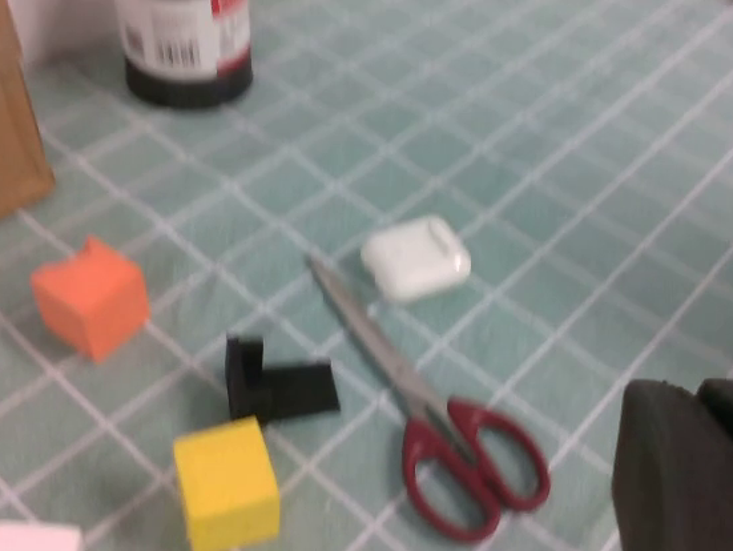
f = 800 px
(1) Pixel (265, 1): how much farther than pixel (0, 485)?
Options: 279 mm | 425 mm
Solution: 279 mm
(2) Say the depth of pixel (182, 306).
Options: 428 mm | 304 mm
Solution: 428 mm
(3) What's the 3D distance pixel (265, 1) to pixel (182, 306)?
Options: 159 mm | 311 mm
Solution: 311 mm
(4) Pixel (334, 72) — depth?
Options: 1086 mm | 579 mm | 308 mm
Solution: 579 mm
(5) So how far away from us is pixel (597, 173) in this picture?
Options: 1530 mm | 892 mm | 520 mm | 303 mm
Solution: 520 mm
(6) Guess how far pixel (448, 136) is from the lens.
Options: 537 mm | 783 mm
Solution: 537 mm
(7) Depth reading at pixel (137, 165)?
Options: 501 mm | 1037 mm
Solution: 501 mm
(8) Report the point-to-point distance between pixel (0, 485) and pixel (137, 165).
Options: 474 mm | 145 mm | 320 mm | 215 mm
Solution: 215 mm
